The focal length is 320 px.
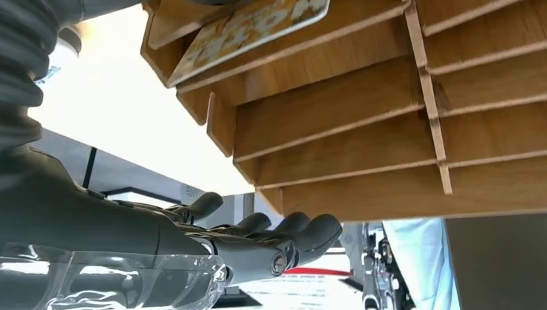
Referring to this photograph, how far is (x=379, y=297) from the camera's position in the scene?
76.85 inches

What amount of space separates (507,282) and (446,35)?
0.520 feet

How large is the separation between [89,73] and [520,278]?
0.359 meters

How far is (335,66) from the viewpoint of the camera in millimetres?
154

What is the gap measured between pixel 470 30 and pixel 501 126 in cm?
4.8

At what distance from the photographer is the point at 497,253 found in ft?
0.670

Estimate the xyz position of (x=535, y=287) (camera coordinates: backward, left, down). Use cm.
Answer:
(-19.0, -14.9, 7.6)

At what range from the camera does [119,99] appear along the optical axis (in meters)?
0.325

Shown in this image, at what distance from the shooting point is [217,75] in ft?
0.467

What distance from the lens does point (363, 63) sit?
15.2 cm

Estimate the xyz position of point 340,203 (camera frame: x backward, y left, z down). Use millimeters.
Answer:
(-192, -39, 29)

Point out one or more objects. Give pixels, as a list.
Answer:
- tray (403, 110)
- card (262, 17)

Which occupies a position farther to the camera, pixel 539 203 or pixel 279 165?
pixel 279 165

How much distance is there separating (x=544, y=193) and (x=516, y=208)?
0.012 metres

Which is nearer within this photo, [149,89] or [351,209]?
[351,209]

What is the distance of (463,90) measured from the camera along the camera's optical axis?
131mm

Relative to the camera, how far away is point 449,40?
12.1cm

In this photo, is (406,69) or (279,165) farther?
(279,165)
